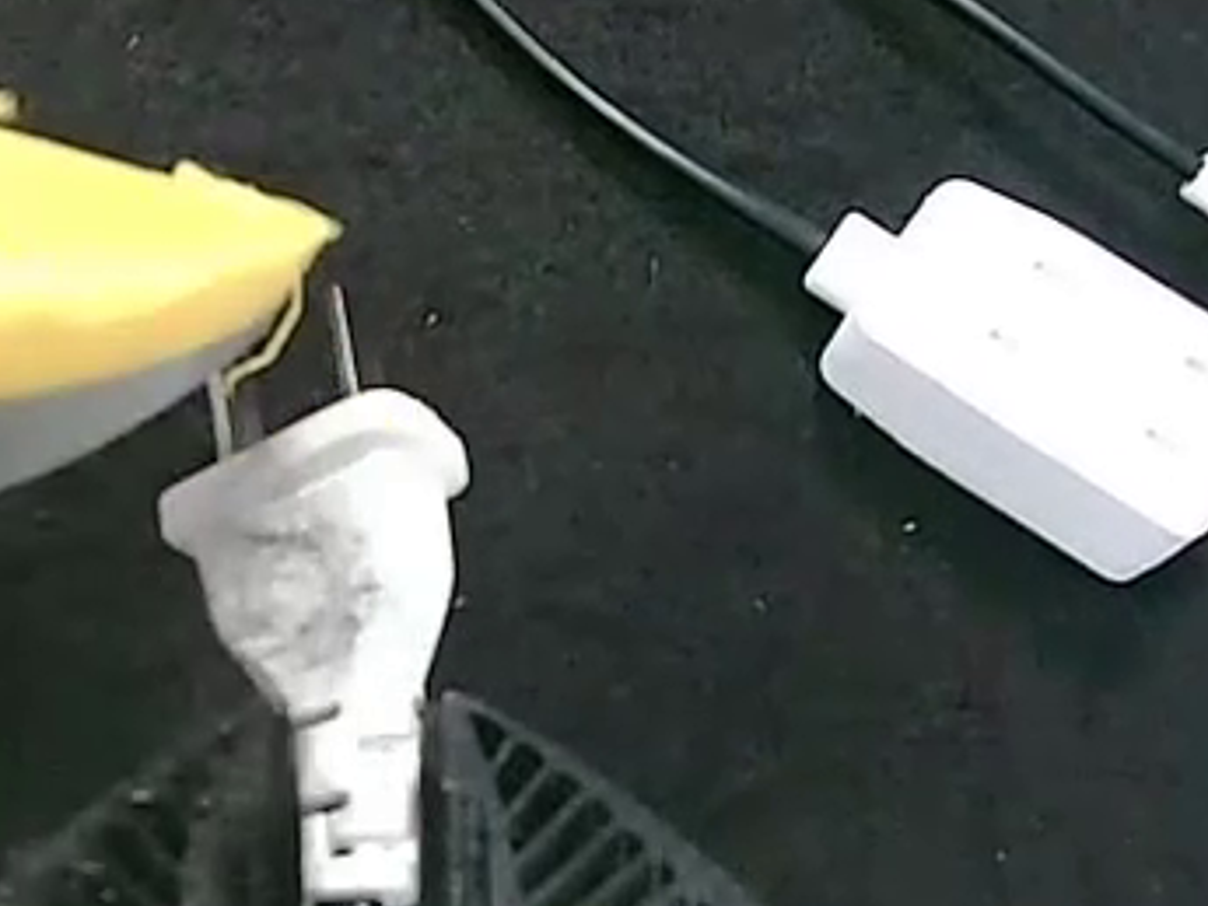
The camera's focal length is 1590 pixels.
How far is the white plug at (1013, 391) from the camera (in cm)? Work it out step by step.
True span: about 3.2 cm
Opposite edges: (958, 480), (1104, 250)
Span in pixels = sqrt((1104 - 958)^2 + (480 - 250)^2) = 272 px
Depth = focal length * true span / span in pixels = 1590 * 3.2 / 272 = 18.7 cm
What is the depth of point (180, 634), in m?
0.183
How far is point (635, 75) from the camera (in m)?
0.211
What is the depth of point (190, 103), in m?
0.200
